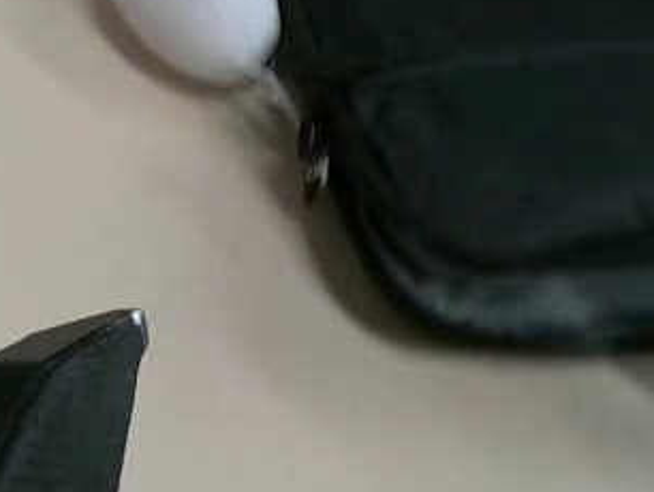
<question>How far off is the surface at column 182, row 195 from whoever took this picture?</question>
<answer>28.7 centimeters.</answer>
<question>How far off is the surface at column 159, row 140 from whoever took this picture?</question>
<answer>30.0 centimeters.</answer>
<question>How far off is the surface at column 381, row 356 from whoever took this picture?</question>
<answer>26.7 centimeters.</answer>
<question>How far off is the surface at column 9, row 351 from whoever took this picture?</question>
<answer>8.2 centimeters.</answer>
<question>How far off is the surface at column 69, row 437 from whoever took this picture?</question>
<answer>7.7 centimeters.</answer>
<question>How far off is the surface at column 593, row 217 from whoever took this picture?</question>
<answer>27.5 centimeters.</answer>
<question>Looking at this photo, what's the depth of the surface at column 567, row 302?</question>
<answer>26.8 centimeters.</answer>
